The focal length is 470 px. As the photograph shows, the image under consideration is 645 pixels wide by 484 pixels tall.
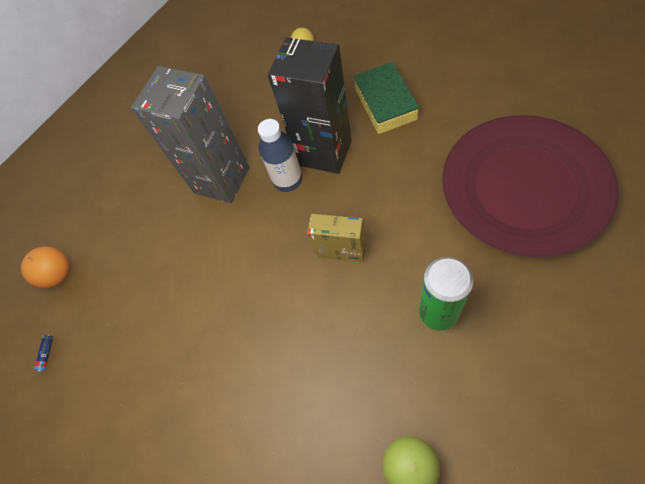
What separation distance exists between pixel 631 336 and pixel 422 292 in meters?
0.280

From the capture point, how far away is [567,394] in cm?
57.1

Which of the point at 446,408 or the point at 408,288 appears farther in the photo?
the point at 408,288

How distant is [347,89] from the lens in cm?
82.5

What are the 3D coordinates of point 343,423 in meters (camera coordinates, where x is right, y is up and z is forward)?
(0.026, -0.231, 0.592)

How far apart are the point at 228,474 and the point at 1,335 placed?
0.421 m

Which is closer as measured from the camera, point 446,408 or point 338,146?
point 446,408

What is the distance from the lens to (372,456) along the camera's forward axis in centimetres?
57.1

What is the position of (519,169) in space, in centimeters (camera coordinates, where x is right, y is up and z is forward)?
(29.9, 10.9, 70.6)

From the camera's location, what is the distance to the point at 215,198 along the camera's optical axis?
76.1 cm

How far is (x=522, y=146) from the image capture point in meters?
0.722

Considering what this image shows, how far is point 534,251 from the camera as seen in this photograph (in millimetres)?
635

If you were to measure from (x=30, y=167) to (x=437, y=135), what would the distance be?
2.384 feet

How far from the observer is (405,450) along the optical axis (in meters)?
0.518

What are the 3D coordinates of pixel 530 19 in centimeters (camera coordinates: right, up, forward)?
(37.3, 39.9, 83.6)

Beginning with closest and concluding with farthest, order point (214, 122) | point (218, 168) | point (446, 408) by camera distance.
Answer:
point (446, 408)
point (214, 122)
point (218, 168)

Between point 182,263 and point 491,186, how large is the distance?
19.11 inches

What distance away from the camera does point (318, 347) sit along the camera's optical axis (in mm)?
637

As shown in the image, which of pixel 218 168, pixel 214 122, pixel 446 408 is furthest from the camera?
pixel 218 168

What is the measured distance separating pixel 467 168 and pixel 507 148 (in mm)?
75

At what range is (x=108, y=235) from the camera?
76.3cm

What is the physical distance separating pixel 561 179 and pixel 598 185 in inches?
1.91
